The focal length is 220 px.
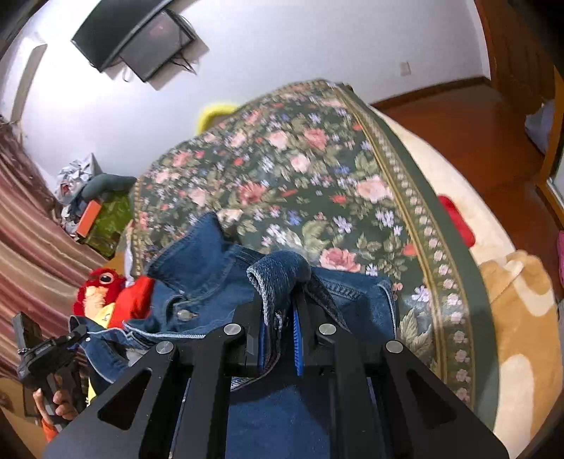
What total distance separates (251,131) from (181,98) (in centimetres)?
97.9

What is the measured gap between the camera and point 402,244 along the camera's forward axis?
8.82 inches

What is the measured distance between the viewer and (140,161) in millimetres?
1360

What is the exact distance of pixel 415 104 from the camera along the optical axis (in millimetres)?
1044

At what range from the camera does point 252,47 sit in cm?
86.1

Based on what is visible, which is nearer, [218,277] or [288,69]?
[218,277]

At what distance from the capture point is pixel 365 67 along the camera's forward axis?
94.8 centimetres

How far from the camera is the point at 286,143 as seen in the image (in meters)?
0.388

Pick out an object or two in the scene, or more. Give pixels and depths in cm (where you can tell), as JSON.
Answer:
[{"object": "button", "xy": [183, 314], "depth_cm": 26.1}, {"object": "wall TV", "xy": [138, 39]}, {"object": "tan plush", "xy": [522, 318]}, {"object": "jacket", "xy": [204, 268], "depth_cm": 25.4}, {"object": "bedspread", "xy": [300, 170], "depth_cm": 37.1}]

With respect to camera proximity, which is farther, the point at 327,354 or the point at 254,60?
the point at 254,60

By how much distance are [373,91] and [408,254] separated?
1365 millimetres

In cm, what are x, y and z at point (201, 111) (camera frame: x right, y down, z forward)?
(-46.1, -76.7, 114.7)

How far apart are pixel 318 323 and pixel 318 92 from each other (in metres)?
0.582

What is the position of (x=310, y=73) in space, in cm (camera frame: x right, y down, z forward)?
(20.2, -93.4, 100.1)

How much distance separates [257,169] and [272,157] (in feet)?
0.119

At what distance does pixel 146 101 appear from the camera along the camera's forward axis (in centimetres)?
101.6

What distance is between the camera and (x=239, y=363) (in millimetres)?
63

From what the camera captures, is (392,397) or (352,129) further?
(352,129)
